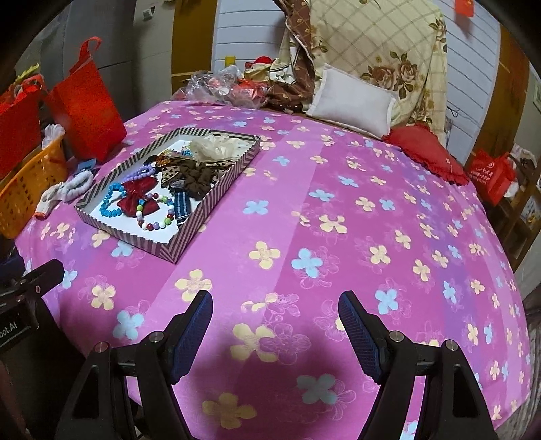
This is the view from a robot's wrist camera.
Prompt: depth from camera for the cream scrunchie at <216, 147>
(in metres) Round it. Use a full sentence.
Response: In this image, the depth of the cream scrunchie at <216, 147> is roughly 0.37 m.

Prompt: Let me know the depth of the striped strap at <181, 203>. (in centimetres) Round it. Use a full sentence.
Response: From the viewpoint of this photo, the striped strap at <181, 203> is 27 cm away.

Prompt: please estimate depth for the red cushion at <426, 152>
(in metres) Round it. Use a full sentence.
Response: Seen from the camera, the red cushion at <426, 152> lies at a depth of 0.61 m.

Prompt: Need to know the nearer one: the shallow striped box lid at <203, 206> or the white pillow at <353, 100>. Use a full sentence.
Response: Between the white pillow at <353, 100> and the shallow striped box lid at <203, 206>, the nearer to the camera turns out to be the shallow striped box lid.

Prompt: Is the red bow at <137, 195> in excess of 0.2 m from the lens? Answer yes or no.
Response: yes

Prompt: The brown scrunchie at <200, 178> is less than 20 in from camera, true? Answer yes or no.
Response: yes

